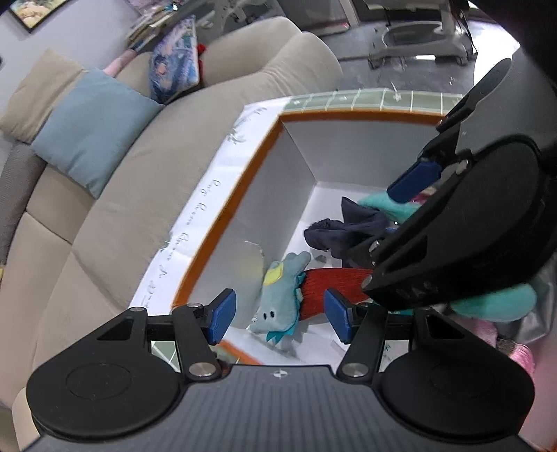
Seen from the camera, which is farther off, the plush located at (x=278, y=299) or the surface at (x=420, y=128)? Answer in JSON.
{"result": "plush located at (x=278, y=299)"}

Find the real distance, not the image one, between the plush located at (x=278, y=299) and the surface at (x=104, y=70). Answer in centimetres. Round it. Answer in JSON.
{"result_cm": 131}

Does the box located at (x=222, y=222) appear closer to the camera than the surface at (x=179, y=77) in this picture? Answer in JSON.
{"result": true}

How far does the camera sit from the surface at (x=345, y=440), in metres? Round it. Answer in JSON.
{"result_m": 0.04}

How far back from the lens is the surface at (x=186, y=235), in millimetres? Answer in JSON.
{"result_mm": 415}

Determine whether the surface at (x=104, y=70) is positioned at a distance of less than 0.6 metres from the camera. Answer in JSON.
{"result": false}

